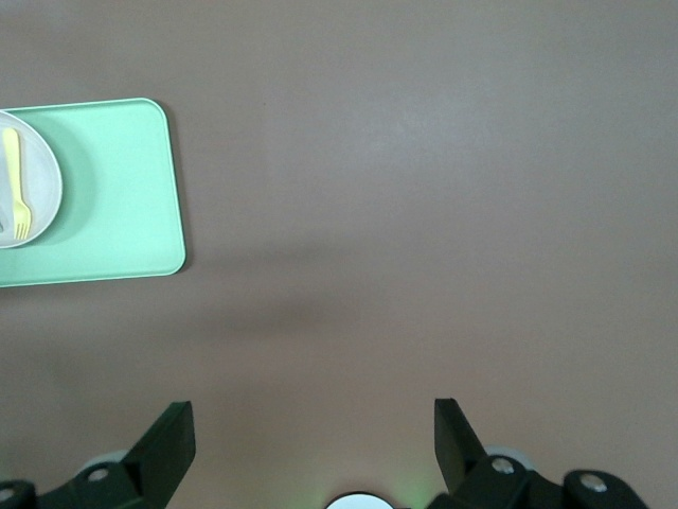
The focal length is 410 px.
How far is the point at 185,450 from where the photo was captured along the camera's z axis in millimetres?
142

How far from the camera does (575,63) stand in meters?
0.584

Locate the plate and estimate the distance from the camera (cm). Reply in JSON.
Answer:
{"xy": [36, 191], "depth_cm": 62.1}

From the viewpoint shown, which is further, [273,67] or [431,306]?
[431,306]

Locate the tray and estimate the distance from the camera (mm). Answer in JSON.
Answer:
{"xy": [117, 191], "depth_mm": 623}

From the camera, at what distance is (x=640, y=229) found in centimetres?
62.4

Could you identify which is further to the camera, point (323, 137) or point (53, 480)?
point (53, 480)

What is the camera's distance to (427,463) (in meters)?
0.700

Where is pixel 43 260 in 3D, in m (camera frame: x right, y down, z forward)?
(-0.471, 0.006, 0.642)

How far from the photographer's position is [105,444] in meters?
0.703

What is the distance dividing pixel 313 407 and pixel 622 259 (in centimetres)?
54.7

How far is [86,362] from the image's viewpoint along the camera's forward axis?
67.7 cm

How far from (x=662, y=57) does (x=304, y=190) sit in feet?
1.794

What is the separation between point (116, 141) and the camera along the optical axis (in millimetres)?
610

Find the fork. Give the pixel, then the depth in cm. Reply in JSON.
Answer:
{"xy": [16, 180], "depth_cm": 61.7}

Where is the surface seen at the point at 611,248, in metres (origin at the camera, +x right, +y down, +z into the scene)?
(0.419, -0.012, 0.630)

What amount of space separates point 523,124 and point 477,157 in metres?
0.082

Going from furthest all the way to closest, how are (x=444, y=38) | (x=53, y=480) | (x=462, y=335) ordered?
1. (x=53, y=480)
2. (x=462, y=335)
3. (x=444, y=38)

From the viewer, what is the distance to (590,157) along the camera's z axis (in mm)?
606

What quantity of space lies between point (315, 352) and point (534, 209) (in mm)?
409
